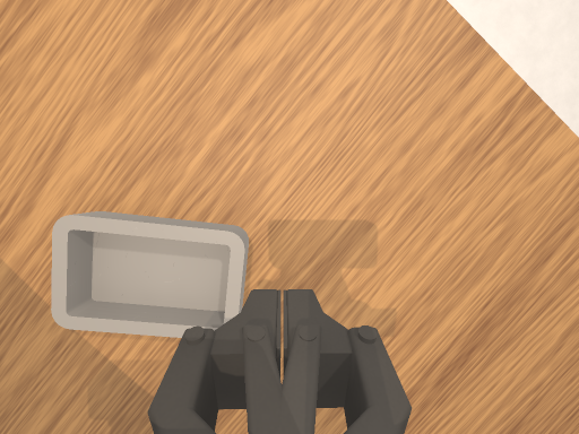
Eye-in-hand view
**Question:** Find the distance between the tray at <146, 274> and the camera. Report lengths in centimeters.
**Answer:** Approximately 15.9 centimeters

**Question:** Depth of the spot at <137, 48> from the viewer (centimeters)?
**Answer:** Approximately 14.6 centimeters

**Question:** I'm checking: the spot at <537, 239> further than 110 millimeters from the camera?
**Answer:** Yes

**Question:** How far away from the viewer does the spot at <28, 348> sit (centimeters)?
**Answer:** Approximately 16.3 centimeters

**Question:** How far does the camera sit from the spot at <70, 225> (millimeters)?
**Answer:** Approximately 134 millimeters

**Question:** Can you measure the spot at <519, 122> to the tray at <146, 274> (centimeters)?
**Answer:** Approximately 25.9 centimeters

